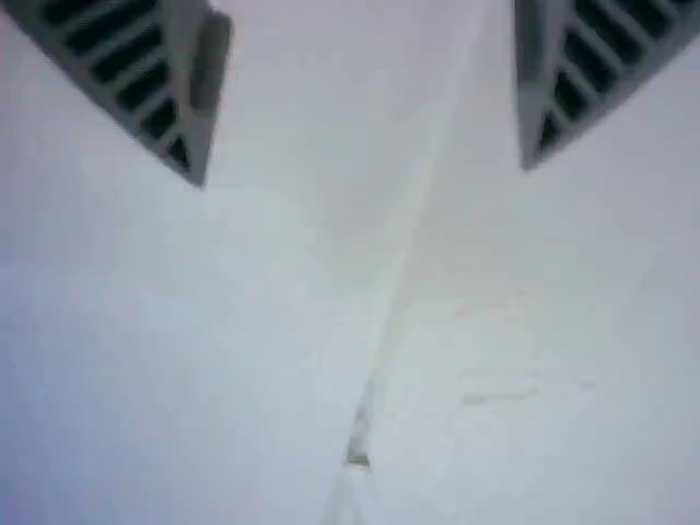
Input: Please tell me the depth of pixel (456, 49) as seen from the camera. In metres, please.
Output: It's about 0.183 m away.
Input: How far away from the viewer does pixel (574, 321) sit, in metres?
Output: About 0.169 m from the camera.
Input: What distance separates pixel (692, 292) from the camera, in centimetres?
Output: I'd say 17.1 cm.
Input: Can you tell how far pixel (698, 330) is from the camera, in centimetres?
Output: About 16.9 cm.
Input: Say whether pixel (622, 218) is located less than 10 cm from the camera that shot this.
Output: No
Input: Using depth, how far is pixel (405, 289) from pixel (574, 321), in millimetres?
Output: approx 59 mm
